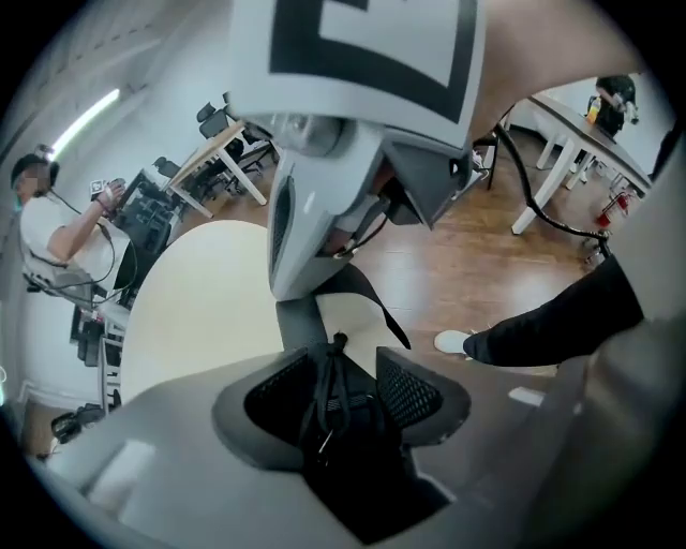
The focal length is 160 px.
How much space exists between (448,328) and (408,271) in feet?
1.232

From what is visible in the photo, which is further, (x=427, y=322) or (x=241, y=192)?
(x=241, y=192)

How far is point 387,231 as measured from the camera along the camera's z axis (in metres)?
1.026

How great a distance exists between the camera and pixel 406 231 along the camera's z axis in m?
0.991

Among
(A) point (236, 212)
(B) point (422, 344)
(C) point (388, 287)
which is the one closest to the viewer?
(B) point (422, 344)

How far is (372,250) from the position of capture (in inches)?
39.39

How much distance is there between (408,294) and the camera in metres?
0.840

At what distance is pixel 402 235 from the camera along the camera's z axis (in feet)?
3.240

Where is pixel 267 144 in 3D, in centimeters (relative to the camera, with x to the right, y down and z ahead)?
(-126.2, -211.6, 217.5)

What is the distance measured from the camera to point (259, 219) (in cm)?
149.2

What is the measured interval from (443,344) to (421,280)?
0.358 metres

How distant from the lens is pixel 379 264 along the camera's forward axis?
952mm

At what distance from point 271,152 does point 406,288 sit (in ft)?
9.249

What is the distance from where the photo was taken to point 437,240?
35.86 inches

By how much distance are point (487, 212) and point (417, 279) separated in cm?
75.1

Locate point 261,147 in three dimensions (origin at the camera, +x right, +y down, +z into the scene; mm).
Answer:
(-1415, -2128, 2240)

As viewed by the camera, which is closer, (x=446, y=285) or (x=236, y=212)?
(x=446, y=285)

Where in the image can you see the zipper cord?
[324, 402]
